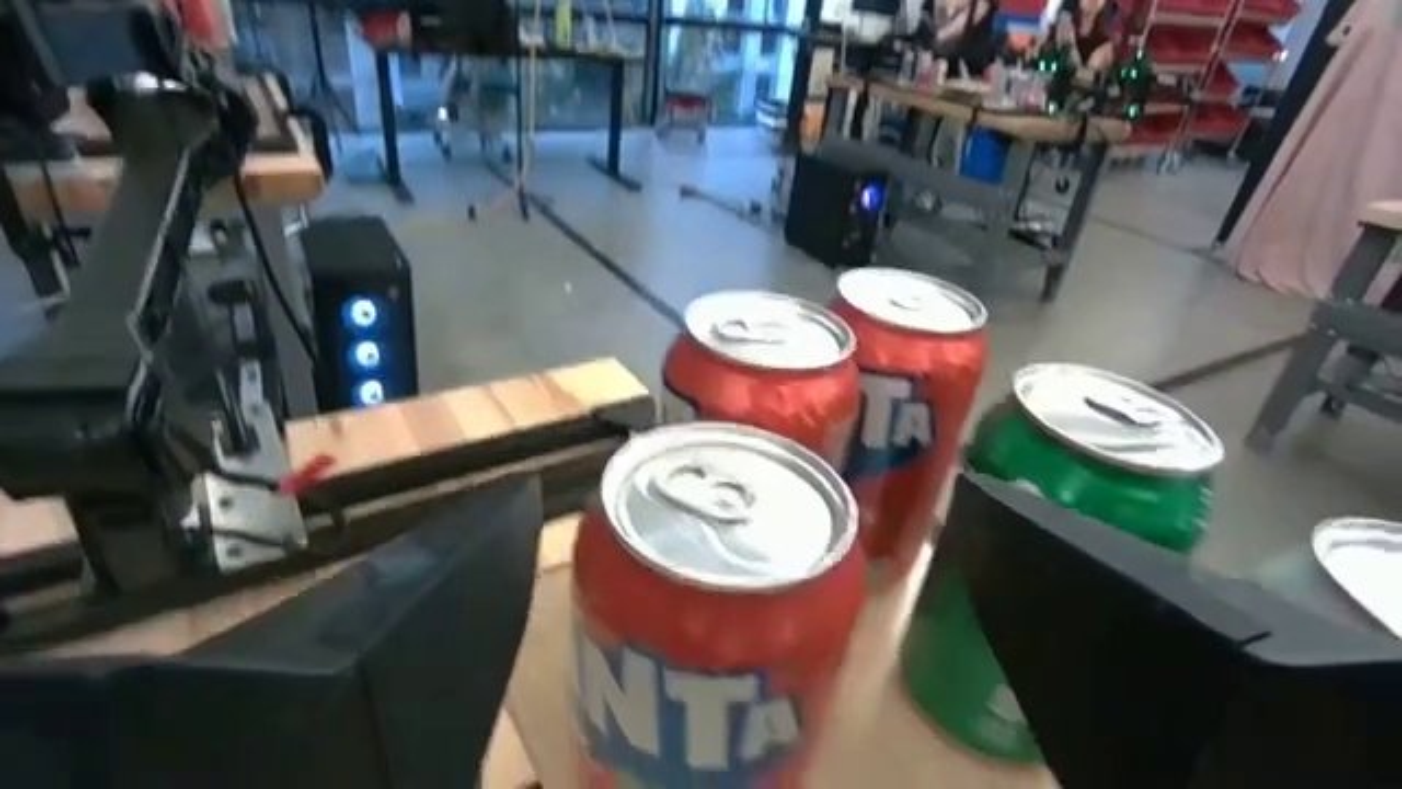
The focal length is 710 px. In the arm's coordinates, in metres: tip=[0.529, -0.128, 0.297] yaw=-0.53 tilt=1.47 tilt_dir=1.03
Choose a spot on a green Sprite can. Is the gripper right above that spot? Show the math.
Green Sprite can: pixel (1087, 439)
Where the gripper would land: (748, 630)
Error right in the image ≈ 0.094 m
Error up in the image ≈ 0.069 m
Image right, in the arm's axes = (cos(yaw), sin(yaw)) = (cos(-0.53), sin(-0.53)) = (0.863, -0.506)
Image up, in the arm's axes = (-sin(yaw), cos(yaw)) = (0.506, 0.863)
Move = error right × image right + error up × image up = 0.094 × (0.863, -0.506) + 0.069 × (0.506, 0.863) = (0.116, 0.012) m
New position = tip + move = (0.529, -0.128) + (0.116, 0.012) = (0.645, -0.116) m
Distance to move = √(0.116² + 0.012²) = 0.117 m
Lined up (within 0.02 m)? 0.117 ≥ 0.02, so no
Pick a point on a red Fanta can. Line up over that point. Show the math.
Red Fanta can: pixel (916, 318)
Where the gripper would land: (748, 630)
Error right in the image ≈ 0.068 m
Error up in the image ≈ 0.143 m
Image right, in the arm's axes = (cos(yaw), sin(yaw)) = (cos(-0.53), sin(-0.53)) = (0.863, -0.506)
Image up, in the arm's axes = (-sin(yaw), cos(yaw)) = (0.506, 0.863)
Move = error right × image right + error up × image up = 0.068 × (0.863, -0.506) + 0.143 × (0.506, 0.863) = (0.131, 0.089) m
New position = tip + move = (0.529, -0.128) + (0.131, 0.089) = (0.660, -0.039) m
Distance to move = √(0.131² + 0.089²) = 0.158 m
Lined up to begin with (within 0.02 m)? 0.158 ≥ 0.02, so no
